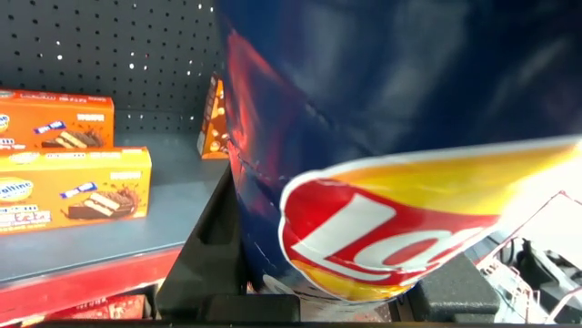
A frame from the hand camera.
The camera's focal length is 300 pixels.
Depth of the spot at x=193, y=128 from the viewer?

61.8 centimeters

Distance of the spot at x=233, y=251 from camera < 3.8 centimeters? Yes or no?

no

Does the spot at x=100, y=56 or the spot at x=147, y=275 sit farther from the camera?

the spot at x=100, y=56

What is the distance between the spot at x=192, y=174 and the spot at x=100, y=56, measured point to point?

23.2 centimeters

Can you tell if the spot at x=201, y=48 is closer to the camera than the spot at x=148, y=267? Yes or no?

no

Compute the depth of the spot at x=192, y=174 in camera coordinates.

52.7 centimeters

